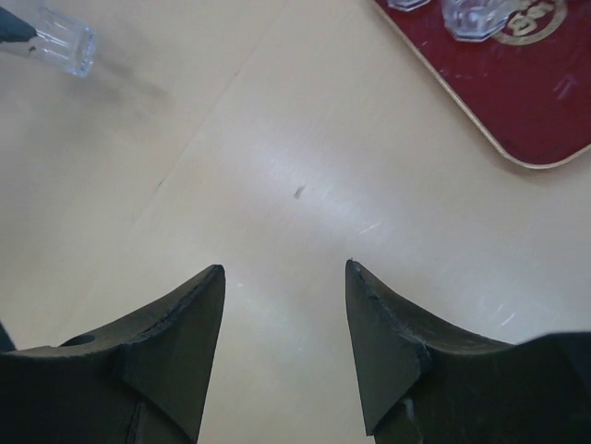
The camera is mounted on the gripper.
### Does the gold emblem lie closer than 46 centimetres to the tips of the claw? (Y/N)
Y

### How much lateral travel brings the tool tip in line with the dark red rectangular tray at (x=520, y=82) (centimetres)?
right: 17.4

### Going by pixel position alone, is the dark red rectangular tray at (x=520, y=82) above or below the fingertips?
above

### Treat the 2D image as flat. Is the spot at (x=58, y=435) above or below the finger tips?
below

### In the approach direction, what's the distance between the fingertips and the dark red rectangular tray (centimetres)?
17.4

